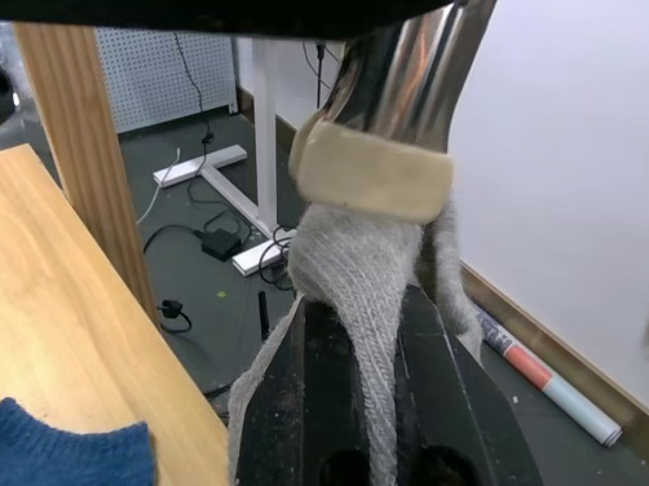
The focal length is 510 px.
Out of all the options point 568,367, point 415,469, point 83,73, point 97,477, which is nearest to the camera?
point 415,469

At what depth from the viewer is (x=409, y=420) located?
6.2 cm

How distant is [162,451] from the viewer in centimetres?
24.1

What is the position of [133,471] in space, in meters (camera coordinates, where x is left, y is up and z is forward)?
(0.088, -0.105, 0.230)

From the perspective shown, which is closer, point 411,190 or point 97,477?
point 411,190

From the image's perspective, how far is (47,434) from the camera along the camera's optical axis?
0.785ft

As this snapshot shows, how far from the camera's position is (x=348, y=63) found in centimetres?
7.6

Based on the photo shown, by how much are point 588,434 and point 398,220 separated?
111.6 centimetres

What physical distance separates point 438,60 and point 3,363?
0.298m

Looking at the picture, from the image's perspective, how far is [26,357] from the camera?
0.280m

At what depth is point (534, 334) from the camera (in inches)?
42.29

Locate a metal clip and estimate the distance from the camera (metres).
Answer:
[378, 164], 0.077 metres

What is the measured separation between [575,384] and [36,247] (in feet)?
3.358

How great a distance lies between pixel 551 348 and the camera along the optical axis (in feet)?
3.451

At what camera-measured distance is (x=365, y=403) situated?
2.58 inches

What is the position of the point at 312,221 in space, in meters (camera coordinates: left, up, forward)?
(0.002, 0.003, 0.080)

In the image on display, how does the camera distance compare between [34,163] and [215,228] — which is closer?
[34,163]

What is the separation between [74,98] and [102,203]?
0.088 meters
